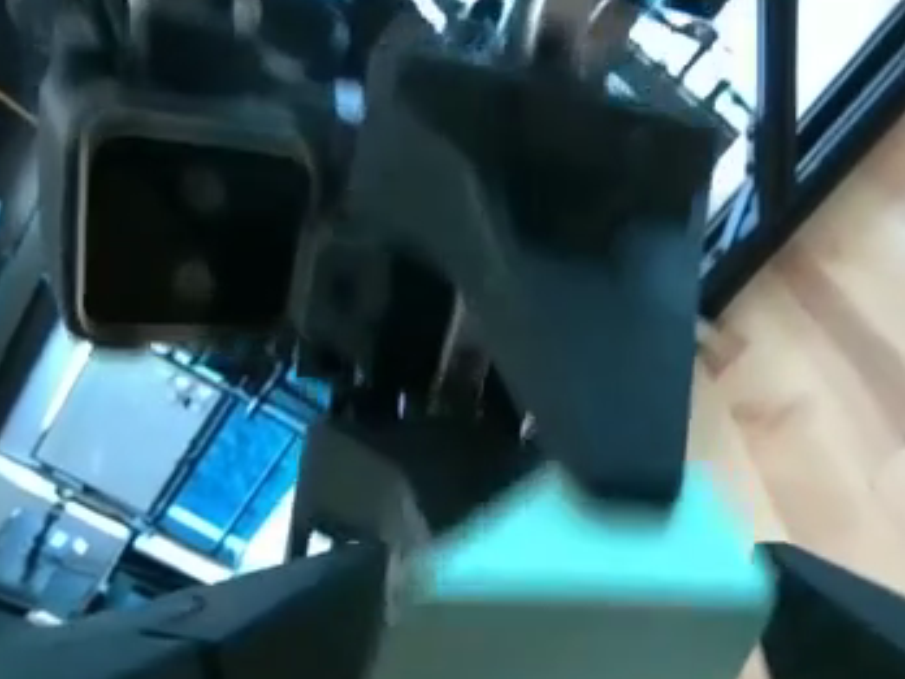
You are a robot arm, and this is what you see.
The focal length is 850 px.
> Fingertips to the block at (563,623): how far in mm?
21 millimeters
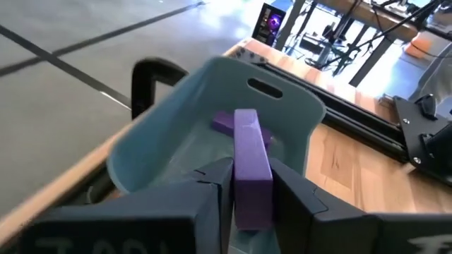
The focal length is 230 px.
> Fingertips to the teal bin at (212,87): how far in mm?
180 millimeters
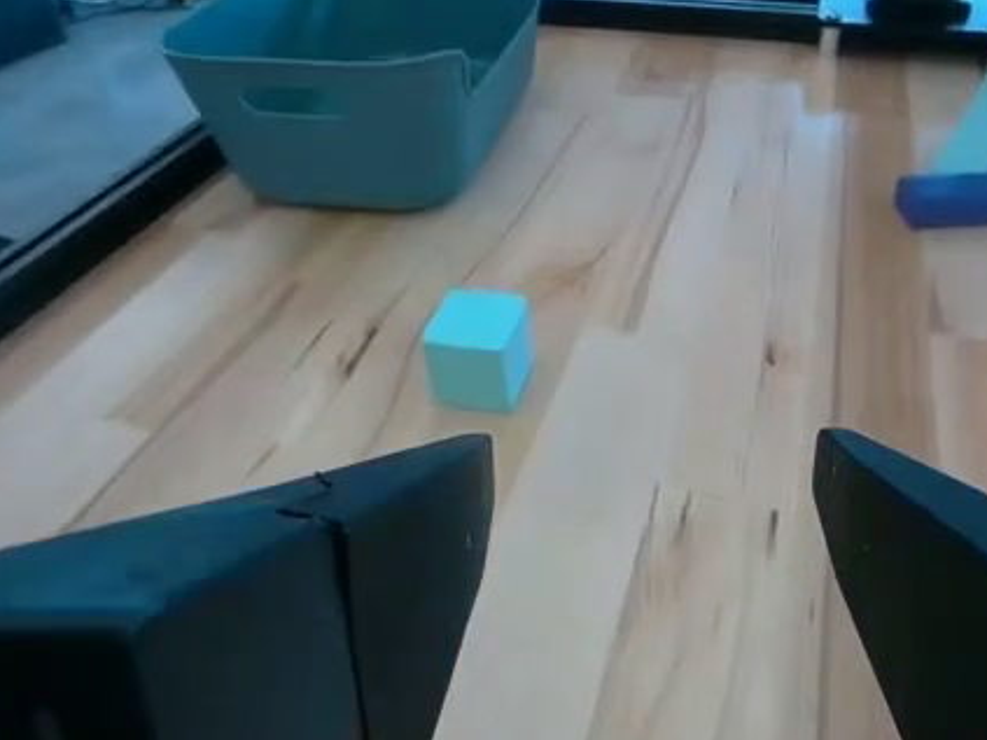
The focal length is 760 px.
> Fingertips to the cyan cube: how far in mm?
147 millimeters
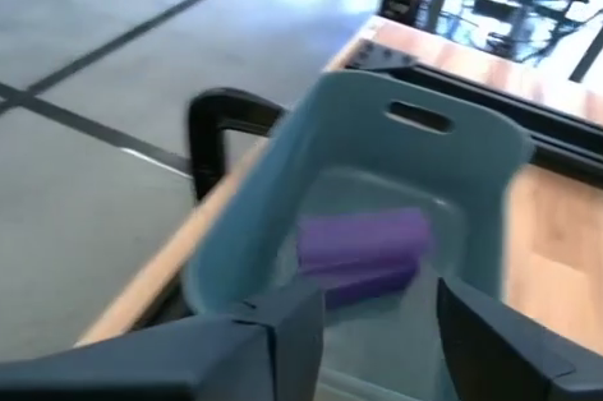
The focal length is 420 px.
> Fingertips to the teal bin at (371,152): how far in mm?
204 millimeters
